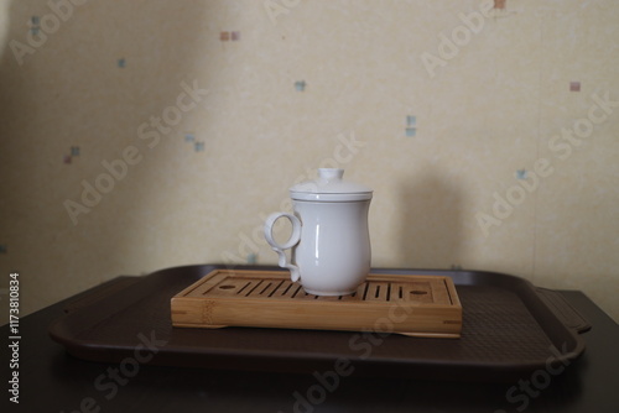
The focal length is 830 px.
- Tell me the distance from the viewpoint to the white ceramic cup at [326, 238].
(a) 46 cm
(b) 78 cm
- (b)
- What depth would a depth sensor at the camera report for the brown plastic tray at [480, 350]?
(a) 71 cm
(b) 129 cm
- (a)
- What depth does the camera see the bamboo tea tray at [320, 312] at?
(a) 74 cm
(b) 125 cm
- (a)
- Work out how far the cup lid at [329, 188] is from the camera's viewpoint.
(a) 54 cm
(b) 161 cm
(c) 77 cm
(d) 112 cm
- (c)
